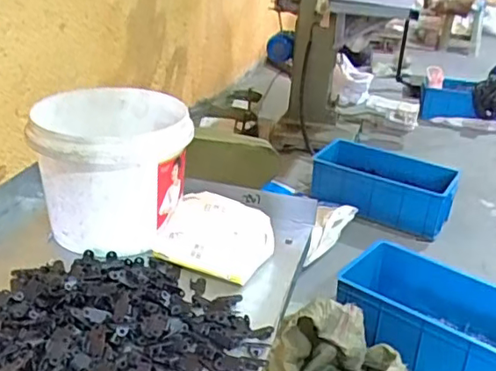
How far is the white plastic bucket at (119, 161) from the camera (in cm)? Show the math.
Endpoints: (24, 134), (194, 134)
Real size ~ 20.9 cm
Size in the image = 194 - 24 = 170 px
Focal length ~ 580 px
Distance = focal length * real size / size in the image = 580 * 20.9 / 170 = 71.3 cm
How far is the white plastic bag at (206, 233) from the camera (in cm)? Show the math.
Endpoints: (168, 219), (272, 254)
Real size ~ 12.7 cm
Size in the image = sqrt((272 - 168)**2 + (254 - 219)**2) = 110 px
Distance = focal length * real size / size in the image = 580 * 12.7 / 110 = 67.0 cm
